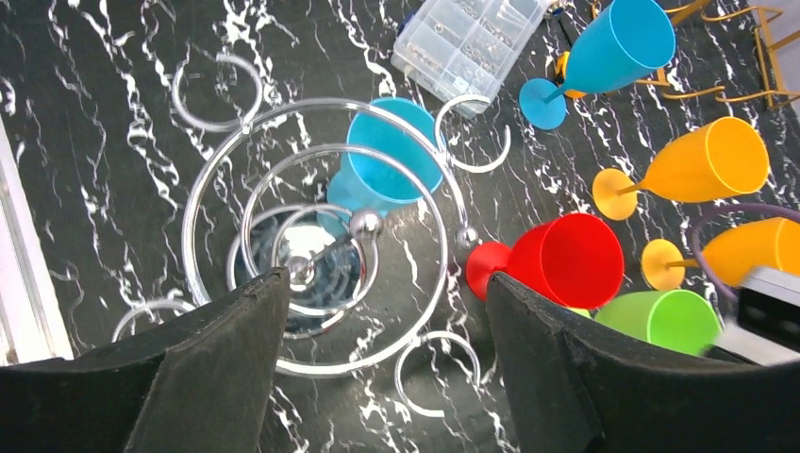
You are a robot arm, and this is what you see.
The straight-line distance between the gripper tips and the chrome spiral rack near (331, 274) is 31.1cm.
